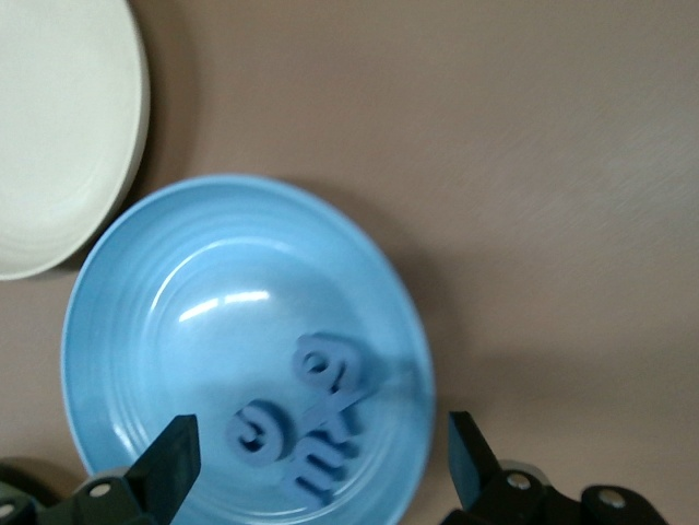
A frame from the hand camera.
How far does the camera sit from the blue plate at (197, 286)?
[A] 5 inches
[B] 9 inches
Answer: [B]
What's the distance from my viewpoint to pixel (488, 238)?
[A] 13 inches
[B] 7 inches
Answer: [B]
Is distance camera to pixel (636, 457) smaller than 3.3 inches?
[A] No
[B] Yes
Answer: [A]
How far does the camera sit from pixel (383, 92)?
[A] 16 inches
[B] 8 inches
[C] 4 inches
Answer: [B]
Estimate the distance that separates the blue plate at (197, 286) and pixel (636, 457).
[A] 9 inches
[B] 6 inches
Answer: [A]
